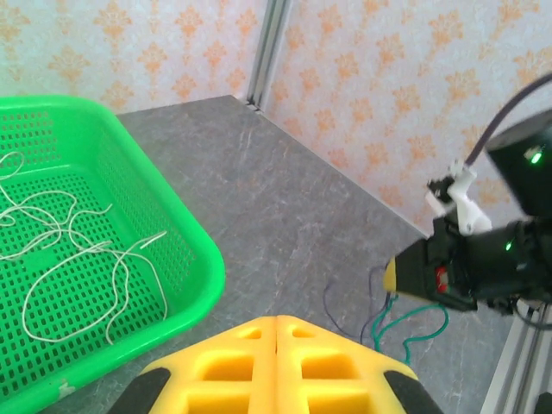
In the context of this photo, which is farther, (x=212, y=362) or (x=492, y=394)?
(x=492, y=394)

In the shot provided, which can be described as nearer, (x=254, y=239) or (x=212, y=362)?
(x=212, y=362)

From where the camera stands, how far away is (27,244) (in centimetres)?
35.3

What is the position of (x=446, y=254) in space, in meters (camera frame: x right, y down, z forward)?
(0.144, 0.038, 0.277)

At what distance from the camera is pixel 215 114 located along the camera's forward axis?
714 millimetres

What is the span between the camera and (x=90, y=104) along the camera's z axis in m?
0.450

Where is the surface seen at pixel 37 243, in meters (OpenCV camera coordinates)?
(-0.249, 0.038, 0.358)

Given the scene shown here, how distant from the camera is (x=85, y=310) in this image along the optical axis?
34.1 cm

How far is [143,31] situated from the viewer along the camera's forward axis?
0.565 meters

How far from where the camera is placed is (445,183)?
331 mm

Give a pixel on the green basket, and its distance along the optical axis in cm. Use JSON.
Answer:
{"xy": [203, 263], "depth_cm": 32.3}

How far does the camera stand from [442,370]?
1.338 ft

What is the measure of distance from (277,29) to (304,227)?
1.544ft

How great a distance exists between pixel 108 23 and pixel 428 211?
650 mm

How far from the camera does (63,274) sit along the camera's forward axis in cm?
36.3

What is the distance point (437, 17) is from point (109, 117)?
52.6 cm

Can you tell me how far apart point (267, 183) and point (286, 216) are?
8.2 centimetres

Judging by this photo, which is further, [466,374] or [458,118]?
[458,118]

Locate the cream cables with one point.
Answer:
(79, 253)
